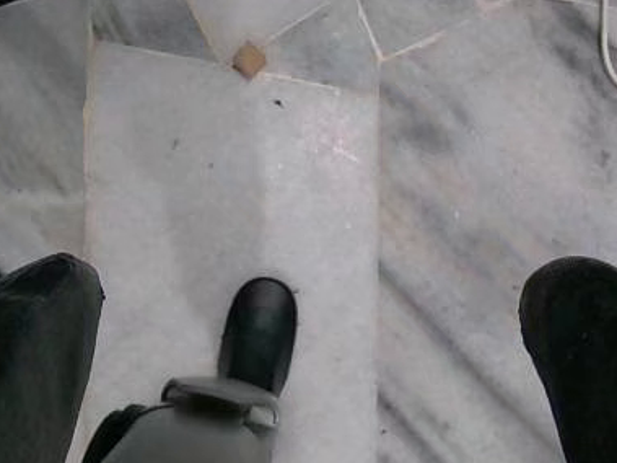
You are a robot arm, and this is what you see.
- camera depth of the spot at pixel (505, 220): 0.674m
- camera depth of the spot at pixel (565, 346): 0.090m
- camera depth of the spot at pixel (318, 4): 0.667m
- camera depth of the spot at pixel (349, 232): 0.662m
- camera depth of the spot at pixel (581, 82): 0.684m
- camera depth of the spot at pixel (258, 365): 0.620m
